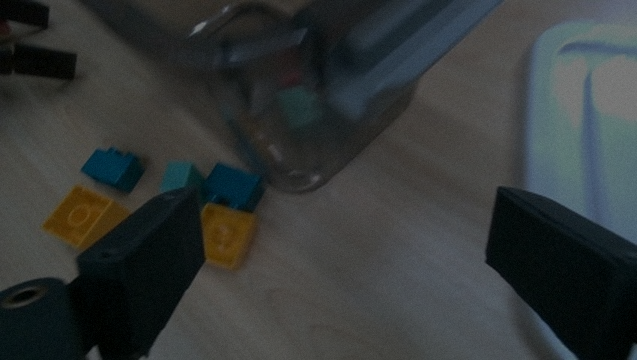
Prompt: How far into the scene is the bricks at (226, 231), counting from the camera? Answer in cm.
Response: 18.8 cm.

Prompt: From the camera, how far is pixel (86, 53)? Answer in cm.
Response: 29.6 cm.

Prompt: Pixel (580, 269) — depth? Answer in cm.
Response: 6.5 cm.

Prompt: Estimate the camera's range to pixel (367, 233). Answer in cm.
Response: 18.8 cm.

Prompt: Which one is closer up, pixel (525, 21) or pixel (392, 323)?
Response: Pixel (392, 323).

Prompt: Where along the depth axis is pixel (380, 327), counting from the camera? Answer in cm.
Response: 16.4 cm.

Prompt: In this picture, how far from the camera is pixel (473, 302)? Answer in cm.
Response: 16.5 cm.

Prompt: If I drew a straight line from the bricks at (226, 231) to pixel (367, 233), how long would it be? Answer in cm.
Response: 8.1 cm.

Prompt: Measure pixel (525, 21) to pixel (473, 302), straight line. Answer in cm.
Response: 22.3 cm.

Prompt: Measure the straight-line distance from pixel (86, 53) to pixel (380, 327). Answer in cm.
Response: 33.5 cm.

